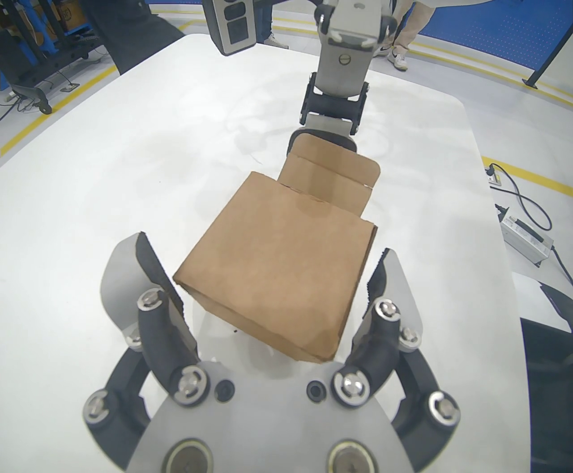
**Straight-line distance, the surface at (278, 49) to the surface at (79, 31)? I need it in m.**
2.90 m

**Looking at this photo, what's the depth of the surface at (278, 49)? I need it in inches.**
17 in

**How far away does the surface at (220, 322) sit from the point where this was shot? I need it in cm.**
17 cm

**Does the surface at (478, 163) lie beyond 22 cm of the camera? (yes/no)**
Yes

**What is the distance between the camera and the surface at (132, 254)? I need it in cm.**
9 cm

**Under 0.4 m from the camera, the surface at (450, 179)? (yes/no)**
Yes

